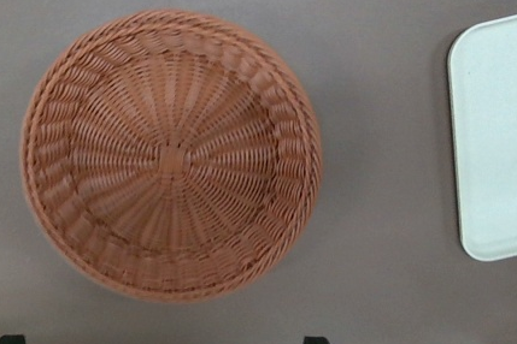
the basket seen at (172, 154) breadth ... 28.8 centimeters.
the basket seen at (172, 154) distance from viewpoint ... 49.4 centimeters.
